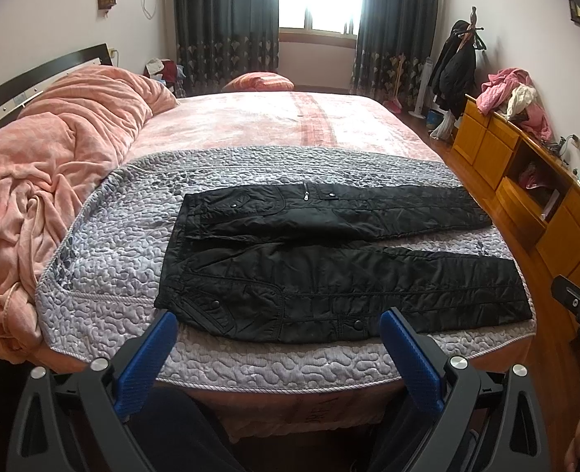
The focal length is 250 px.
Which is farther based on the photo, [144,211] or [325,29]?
[325,29]

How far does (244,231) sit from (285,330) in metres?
0.240

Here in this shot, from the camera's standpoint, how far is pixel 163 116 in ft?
3.956

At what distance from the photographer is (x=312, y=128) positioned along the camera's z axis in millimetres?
1083

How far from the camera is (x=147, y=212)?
62.1 cm

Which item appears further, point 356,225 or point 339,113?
point 339,113

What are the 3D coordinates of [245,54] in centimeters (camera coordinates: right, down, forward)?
(-52.4, -227.8, 253.3)

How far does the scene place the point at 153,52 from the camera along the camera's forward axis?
1979mm

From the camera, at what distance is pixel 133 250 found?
531 millimetres

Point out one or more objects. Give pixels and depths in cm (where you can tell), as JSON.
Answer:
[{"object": "pink-sheeted bed", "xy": [278, 121], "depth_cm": 111.6}, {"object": "crumpled salmon blanket", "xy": [44, 187]}, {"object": "grey quilted cover", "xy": [113, 245], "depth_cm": 53.3}]

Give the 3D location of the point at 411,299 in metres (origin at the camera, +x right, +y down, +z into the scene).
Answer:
(0.261, 0.135, 0.486)

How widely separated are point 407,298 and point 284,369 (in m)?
0.293

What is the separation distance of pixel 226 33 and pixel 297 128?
2487 mm

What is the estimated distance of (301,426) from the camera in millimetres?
448

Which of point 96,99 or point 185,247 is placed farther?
point 96,99

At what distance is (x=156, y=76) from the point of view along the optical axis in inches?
67.75

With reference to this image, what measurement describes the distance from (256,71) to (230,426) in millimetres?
3394

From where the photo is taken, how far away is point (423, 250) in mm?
586
